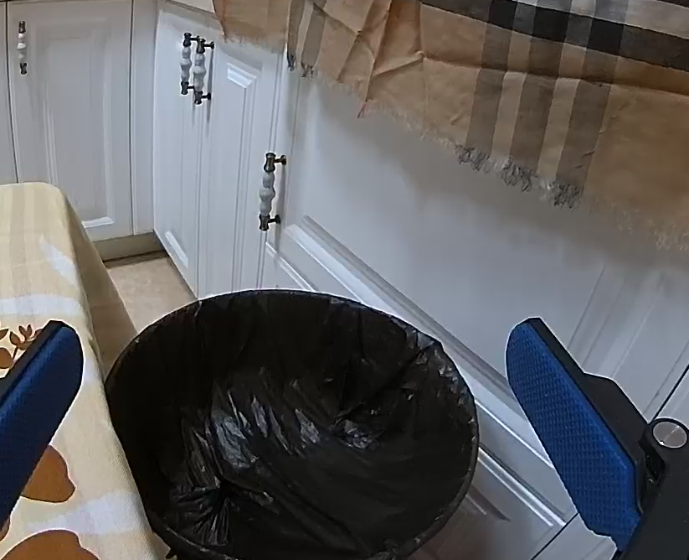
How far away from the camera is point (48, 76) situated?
95.9cm

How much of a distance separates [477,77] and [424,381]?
0.831ft

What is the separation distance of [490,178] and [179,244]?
924mm

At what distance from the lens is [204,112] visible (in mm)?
903

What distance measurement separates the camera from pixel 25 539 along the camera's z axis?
176mm

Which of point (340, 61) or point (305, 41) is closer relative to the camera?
point (340, 61)

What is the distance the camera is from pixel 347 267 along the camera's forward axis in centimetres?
65.4

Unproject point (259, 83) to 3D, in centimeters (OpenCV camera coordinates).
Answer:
(-12.6, -29.1, 72.3)

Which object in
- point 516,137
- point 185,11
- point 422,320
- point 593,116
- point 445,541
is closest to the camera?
point 593,116

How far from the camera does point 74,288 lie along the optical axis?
318mm

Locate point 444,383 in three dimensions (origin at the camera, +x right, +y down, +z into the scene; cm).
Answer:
(8.3, 8.7, 41.8)

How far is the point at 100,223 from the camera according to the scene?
4.157 ft

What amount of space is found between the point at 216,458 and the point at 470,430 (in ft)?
0.73

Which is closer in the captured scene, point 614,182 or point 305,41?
point 614,182

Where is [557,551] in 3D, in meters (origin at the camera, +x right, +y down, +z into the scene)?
(0.231, 0.301, 0.470)

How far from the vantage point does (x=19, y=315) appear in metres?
0.28

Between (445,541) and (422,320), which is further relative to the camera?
(445,541)

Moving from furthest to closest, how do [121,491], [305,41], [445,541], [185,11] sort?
[185,11]
[445,541]
[305,41]
[121,491]

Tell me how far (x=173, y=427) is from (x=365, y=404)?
0.18 meters

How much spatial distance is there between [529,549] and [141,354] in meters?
0.46

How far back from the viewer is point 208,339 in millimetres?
452

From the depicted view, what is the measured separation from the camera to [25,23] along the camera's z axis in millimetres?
856

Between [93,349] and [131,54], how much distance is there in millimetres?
1010
